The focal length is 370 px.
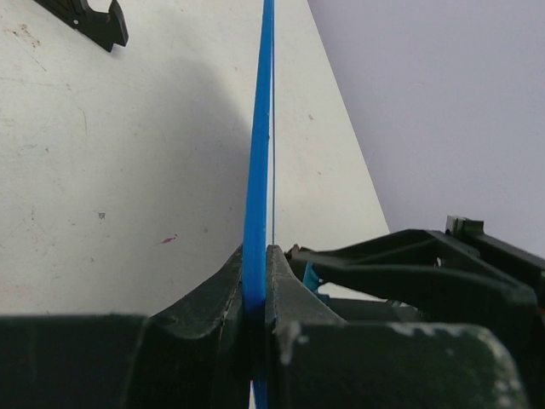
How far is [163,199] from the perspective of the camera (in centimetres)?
29.3

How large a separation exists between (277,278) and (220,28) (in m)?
0.411

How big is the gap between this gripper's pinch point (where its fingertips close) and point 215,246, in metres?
0.181

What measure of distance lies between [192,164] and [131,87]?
7.9cm

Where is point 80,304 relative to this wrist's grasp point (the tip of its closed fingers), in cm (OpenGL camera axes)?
(-11.0, -4.1, -6.9)

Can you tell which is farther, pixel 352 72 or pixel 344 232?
pixel 352 72

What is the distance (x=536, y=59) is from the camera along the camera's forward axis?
58.6 cm

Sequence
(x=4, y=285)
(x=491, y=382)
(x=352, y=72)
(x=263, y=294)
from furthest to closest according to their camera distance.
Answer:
(x=352, y=72), (x=4, y=285), (x=263, y=294), (x=491, y=382)

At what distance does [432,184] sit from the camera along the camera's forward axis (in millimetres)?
696

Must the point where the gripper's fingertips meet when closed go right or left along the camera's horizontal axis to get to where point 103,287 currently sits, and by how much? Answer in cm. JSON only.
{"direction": "left", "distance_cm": 10.3}

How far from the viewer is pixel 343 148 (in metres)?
0.653

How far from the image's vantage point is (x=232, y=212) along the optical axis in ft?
1.168

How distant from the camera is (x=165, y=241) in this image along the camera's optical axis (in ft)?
0.926

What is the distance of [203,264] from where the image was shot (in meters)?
0.306

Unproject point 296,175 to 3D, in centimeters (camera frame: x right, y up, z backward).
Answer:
(3.2, 3.8, -48.2)

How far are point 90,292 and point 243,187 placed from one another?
19.3cm

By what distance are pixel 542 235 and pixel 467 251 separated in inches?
23.25

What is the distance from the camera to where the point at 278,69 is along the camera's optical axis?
1.748ft

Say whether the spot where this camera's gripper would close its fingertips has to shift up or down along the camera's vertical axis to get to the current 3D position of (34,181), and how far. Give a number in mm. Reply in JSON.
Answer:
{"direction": "up", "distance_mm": 32}

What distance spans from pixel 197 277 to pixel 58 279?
4.25 inches

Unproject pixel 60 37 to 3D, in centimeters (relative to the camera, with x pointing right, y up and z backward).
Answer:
(-15.1, 11.9, -26.2)

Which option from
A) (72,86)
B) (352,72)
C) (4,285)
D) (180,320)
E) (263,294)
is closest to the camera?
(180,320)

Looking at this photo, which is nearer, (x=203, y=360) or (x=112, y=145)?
(x=203, y=360)

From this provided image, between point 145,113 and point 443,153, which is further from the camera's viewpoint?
point 443,153

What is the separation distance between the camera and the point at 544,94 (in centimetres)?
58.6

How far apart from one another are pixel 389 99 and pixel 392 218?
235 millimetres

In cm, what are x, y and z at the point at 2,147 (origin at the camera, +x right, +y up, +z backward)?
(-15.5, 3.2, -21.0)
